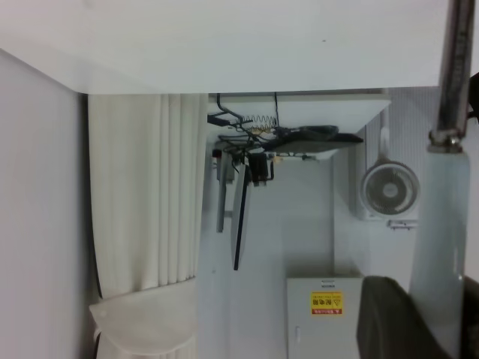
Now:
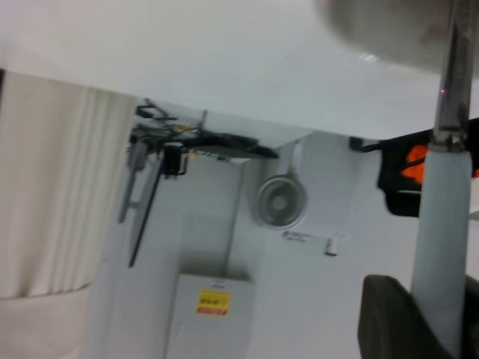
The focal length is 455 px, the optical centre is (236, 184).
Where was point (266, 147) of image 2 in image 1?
[346, 133]
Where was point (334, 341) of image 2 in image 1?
hidden
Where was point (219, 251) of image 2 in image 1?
[323, 251]
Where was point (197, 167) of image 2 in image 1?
[284, 170]
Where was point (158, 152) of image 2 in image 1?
[243, 162]
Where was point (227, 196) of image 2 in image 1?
[321, 194]
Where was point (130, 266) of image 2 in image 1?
[235, 271]
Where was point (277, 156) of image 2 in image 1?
[361, 140]
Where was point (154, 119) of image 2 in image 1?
[231, 126]
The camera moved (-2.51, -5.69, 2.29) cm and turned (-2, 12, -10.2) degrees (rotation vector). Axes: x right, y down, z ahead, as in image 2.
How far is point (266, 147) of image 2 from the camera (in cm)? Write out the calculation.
Same point in image 1: (346, 133)
Lens distortion: small
Without the rotation = (346, 133) rotated by (2, -12, 10.2) degrees = (258, 130)
Shift in y = 130 - 147 = -17 px
Pixels from centre = 130 - 184 = -54 px
Depth = (focal length * move down - pixels from centre * move ahead) / shift = (455 * (-5.69) - (-54) * 2.29) / (-17) = (-2588.95 - (-123.66)) / (-17) = -2465.29 / (-17) = 145.0 cm
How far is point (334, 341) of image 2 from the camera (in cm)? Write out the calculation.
Same point in image 1: hidden, so can't triangulate
Estimated depth: about 238.5 cm
